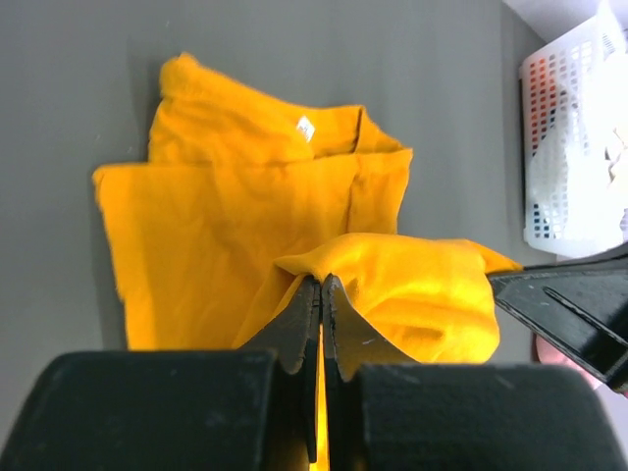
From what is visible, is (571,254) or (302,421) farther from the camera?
(571,254)

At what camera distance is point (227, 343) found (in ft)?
0.67

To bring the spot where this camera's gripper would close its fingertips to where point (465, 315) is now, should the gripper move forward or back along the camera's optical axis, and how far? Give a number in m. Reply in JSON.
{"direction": "forward", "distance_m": 0.038}

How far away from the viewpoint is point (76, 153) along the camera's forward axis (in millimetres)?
173

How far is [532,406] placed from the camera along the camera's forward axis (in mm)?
31

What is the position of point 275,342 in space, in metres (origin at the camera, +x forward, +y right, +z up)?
(0.083, -0.010, -0.023)

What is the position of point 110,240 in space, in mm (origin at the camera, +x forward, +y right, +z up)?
(176, -96, -2)

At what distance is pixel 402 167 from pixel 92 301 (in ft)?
0.76

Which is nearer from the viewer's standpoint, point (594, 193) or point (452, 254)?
point (452, 254)

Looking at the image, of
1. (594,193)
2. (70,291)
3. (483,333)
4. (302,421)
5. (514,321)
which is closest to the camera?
(302,421)

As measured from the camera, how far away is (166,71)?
0.19 metres

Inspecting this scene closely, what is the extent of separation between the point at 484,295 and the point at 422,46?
28.2 centimetres

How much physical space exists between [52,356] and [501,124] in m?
0.54

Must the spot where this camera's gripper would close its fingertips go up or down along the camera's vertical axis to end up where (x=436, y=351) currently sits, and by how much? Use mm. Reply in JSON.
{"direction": "down", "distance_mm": 35}

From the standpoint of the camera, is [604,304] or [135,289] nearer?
[135,289]

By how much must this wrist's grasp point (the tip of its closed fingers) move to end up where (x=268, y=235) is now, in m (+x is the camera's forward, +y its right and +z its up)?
(0.084, -0.032, 0.019)

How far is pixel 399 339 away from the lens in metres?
0.18

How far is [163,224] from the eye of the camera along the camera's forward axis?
0.19 m

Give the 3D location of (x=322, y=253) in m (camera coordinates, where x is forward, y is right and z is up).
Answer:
(0.145, 0.001, -0.007)

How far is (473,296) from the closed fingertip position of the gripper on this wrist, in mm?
87

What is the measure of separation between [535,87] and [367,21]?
0.34 m

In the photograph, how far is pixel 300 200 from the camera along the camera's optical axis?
0.801 feet

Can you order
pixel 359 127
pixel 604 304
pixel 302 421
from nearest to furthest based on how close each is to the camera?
pixel 302 421 < pixel 604 304 < pixel 359 127

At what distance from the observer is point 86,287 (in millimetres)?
176

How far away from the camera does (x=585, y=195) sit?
1.599 feet

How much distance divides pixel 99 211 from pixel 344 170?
0.511ft
